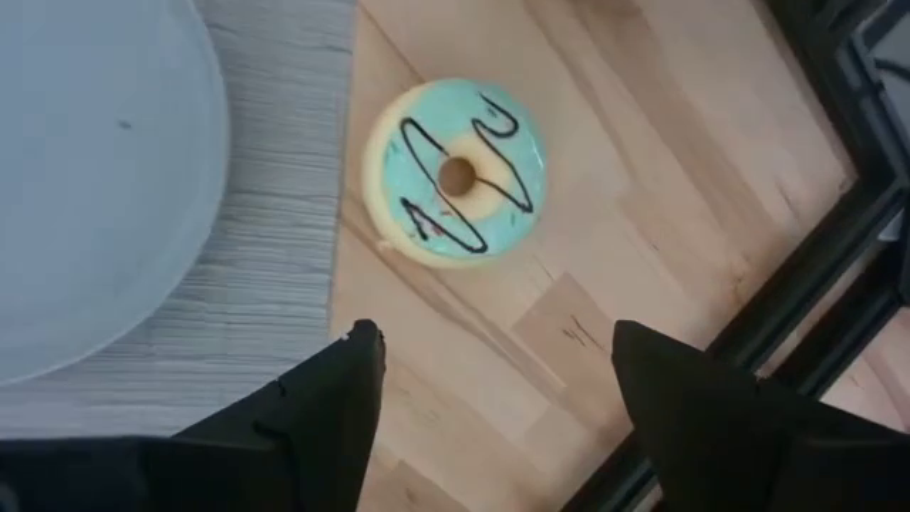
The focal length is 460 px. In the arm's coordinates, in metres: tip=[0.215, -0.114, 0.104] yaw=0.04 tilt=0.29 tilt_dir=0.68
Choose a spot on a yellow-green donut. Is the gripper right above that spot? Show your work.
Yellow-green donut: pixel (455, 174)
Spot straight below the gripper: (430, 262)
Offset right in the picture ≈ 0.012 m
Offset up in the picture ≈ 0.037 m
Picture right, in the arm's axes = (cos(yaw), sin(yaw)) = (cos(0.04), sin(0.04)) = (0.999, 0.040)
Picture up, in the arm's axes = (-sin(yaw), cos(yaw)) = (-0.040, 0.999)
Move = offset right * picture right + offset up * picture up = 0.012 * (0.999, 0.040) + 0.037 * (-0.040, 0.999) = (0.011, 0.037) m
Target = tip + move = (0.215, -0.114) + (0.011, 0.037) = (0.226, -0.077) m
Length of the move = sqrt(0.011^2 + 0.037^2) = 0.039 m
Lined up (within 0.02 m)? 0.039 >= 0.02, so no
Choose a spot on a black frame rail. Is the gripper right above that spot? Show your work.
Black frame rail: pixel (841, 243)
Spot straight below the gripper: (430, 262)
Offset right in the picture ≈ 0.245 m
Offset up in the picture ≈ -0.002 m
Picture right, in the arm's axes = (cos(yaw), sin(yaw)) = (cos(0.04), sin(0.04)) = (0.999, 0.040)
Picture up, in the arm's axes = (-sin(yaw), cos(yaw)) = (-0.040, 0.999)
Move = offset right * picture right + offset up * picture up = 0.245 * (0.999, 0.040) + (-0.002) * (-0.040, 0.999) = (0.245, 0.008) m
Target = tip + move = (0.215, -0.114) + (0.245, 0.008) = (0.460, -0.106) m
Length of the move = sqrt(0.245^2 + 0.008^2) = 0.245 m
Lined up (within 0.02 m)? 0.245 >= 0.02, so no
